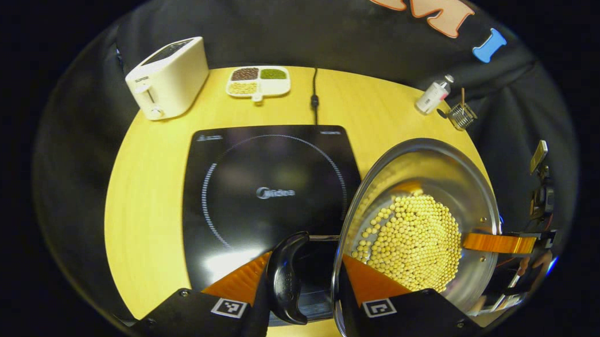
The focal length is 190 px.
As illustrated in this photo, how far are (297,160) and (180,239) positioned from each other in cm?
18.7

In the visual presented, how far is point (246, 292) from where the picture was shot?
7.3 centimetres

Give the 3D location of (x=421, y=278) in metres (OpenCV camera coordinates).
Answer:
(0.146, 0.148, 0.144)

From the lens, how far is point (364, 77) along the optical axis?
0.376 m

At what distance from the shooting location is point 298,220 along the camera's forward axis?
19.3 centimetres

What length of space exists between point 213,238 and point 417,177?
0.244 meters

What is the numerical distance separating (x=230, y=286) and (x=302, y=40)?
450mm

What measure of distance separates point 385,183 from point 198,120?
0.288 metres

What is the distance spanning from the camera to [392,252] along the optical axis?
16.2 centimetres

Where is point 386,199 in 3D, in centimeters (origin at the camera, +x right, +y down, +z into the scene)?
(9.7, 3.9, 18.6)

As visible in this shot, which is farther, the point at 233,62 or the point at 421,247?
the point at 233,62

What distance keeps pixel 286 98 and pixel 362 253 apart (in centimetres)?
28.7

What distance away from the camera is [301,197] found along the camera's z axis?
0.678 ft

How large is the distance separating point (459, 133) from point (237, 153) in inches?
20.26

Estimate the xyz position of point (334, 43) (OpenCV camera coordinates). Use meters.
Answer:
(0.070, -0.310, 0.303)

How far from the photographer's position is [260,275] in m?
0.094

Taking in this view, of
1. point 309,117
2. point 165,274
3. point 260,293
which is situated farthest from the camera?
point 309,117

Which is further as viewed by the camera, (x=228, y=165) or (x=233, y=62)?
(x=233, y=62)

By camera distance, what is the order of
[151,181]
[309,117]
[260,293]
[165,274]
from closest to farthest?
[260,293], [165,274], [151,181], [309,117]

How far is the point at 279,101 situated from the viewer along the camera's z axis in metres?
0.294

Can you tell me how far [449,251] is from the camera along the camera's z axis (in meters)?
0.162

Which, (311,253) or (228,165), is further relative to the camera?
(228,165)

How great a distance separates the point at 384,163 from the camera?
12.9 cm
